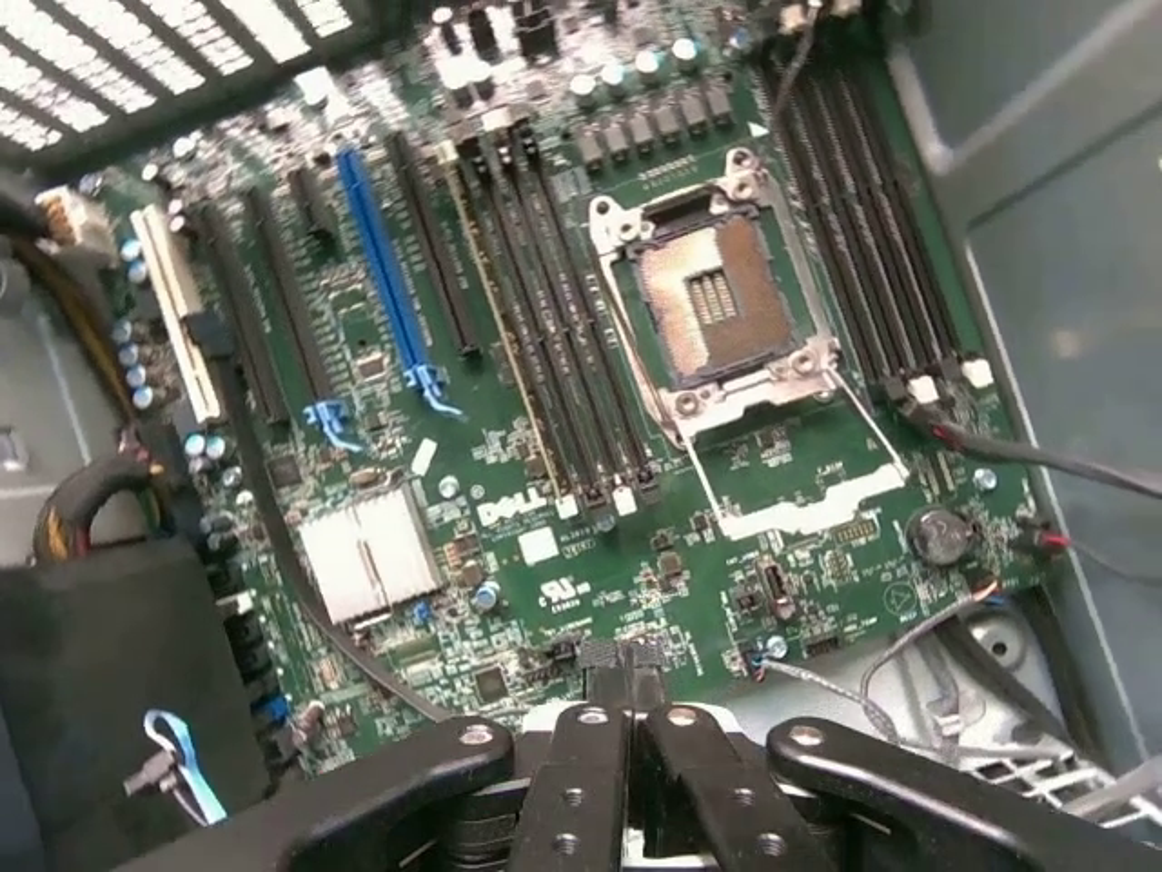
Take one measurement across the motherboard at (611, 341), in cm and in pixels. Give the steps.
Actual size ≈ 31.1 cm
Endpoints: (200, 489), (940, 223)
Size in the image = √((940 - 200)² + (489 - 223)²) = 786 px
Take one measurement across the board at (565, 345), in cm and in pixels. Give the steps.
Actual size ≈ 27.8 cm
Endpoints: (390, 51), (753, 662)
Size in the image = √((753 - 390)² + (662 - 51)²) = 711 px
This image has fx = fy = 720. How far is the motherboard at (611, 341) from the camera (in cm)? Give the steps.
Depth = focal length · actual size / size in the image = 720 · 31.1 / 786 = 28.5 cm
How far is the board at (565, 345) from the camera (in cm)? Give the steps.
Depth = focal length · actual size / size in the image = 720 · 27.8 / 711 = 28.2 cm
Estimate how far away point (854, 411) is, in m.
0.28
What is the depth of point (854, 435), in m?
0.28
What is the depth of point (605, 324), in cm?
28.0
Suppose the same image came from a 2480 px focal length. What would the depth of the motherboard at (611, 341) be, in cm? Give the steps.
Depth = focal length · actual size / size in the image = 2480 · 31.1 / 786 = 98.1 cm
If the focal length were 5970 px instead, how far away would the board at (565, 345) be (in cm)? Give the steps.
Depth = focal length · actual size / size in the image = 5970 · 27.8 / 711 = 233.4 cm
